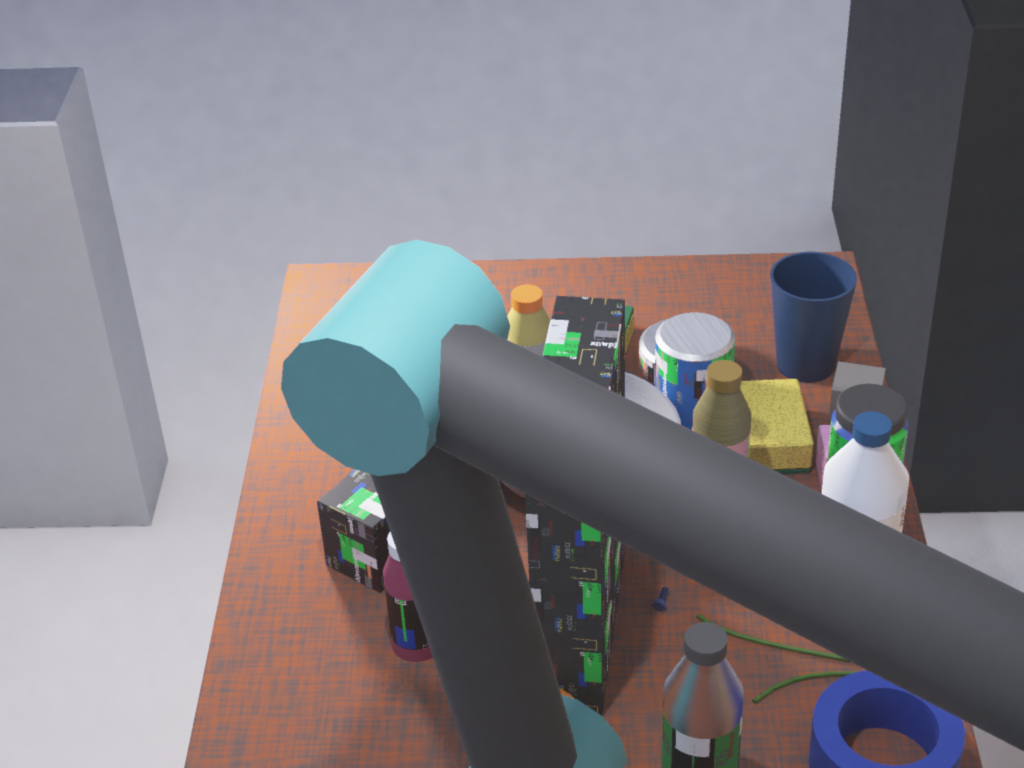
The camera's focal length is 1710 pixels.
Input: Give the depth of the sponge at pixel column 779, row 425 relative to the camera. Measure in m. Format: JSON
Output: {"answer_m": 1.60}
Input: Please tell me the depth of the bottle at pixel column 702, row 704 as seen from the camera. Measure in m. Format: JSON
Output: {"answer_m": 1.21}
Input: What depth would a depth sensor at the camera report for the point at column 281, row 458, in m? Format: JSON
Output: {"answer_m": 1.65}
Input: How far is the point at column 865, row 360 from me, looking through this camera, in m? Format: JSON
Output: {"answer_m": 1.73}
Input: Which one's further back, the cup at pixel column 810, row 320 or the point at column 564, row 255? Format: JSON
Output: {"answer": "point at column 564, row 255"}
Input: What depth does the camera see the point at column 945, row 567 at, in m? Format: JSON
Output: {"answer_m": 0.88}
